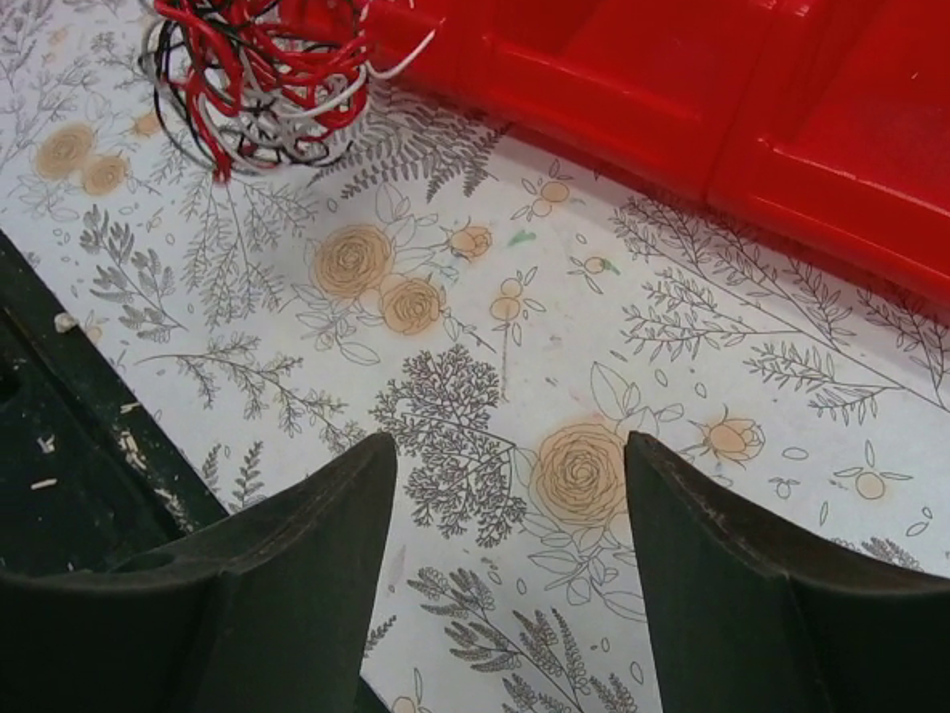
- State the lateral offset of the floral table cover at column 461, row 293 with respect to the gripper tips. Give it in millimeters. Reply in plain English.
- To be in line with the floral table cover at column 461, row 293, the fingertips should slide 22 millimeters left.
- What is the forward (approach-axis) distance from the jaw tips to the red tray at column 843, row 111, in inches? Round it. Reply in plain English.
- The approach-axis offset between the TCP and the red tray at column 843, row 111 is 7 inches.
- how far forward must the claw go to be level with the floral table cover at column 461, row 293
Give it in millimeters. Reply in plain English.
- To be level with the floral table cover at column 461, row 293, the gripper must still advance 120 millimeters.
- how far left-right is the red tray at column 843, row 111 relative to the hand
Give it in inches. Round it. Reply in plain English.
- Relative to the jaws, the side-to-side position of the red tray at column 843, row 111 is 6 inches right.
